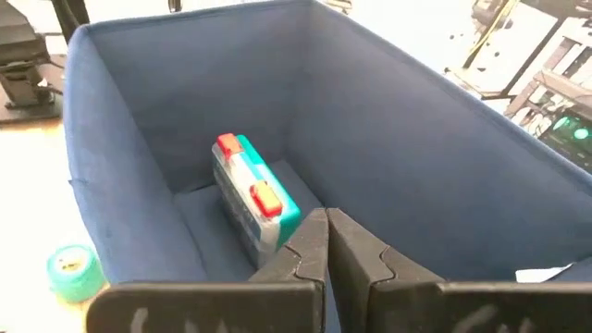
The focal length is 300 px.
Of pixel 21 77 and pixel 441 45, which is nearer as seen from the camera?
pixel 21 77

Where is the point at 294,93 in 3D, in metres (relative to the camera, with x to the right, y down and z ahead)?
(-0.004, -0.110, 0.443)

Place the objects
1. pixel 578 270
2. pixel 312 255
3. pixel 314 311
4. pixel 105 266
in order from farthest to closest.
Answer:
pixel 578 270
pixel 105 266
pixel 312 255
pixel 314 311

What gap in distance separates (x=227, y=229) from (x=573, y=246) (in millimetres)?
369

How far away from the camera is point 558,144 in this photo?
2221 millimetres

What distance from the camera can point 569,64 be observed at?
2.337 m

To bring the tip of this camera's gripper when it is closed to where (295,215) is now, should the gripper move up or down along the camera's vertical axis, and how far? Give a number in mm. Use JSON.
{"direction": "down", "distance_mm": 31}

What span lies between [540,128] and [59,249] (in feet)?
10.452

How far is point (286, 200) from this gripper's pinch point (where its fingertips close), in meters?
0.219

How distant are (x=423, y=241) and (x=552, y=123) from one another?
2.717 meters

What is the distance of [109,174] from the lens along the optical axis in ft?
0.676

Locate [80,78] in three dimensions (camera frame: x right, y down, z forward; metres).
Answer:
(-0.171, -0.072, 0.236)

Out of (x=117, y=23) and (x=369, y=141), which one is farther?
(x=369, y=141)

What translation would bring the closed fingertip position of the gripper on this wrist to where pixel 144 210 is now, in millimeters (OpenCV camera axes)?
(-136, 16, 137)

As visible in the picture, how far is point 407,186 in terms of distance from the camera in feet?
1.081

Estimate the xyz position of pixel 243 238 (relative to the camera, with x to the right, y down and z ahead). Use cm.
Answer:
(-7.0, 9.0, 39.2)

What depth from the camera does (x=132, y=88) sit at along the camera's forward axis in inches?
12.64

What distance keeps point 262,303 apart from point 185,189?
1.487ft

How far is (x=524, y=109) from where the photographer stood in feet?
8.857

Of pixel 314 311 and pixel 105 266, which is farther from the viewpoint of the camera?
pixel 105 266

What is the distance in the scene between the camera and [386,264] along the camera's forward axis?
0.066 meters

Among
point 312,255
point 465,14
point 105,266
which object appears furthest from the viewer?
point 465,14

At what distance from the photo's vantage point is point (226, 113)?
40.4cm

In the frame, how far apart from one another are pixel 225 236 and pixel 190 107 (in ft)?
0.592

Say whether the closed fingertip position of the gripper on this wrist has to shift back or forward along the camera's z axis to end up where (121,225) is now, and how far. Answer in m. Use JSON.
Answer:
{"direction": "forward", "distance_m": 0.069}

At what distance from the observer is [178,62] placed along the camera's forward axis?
1.089 feet

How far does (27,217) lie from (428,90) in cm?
51.5
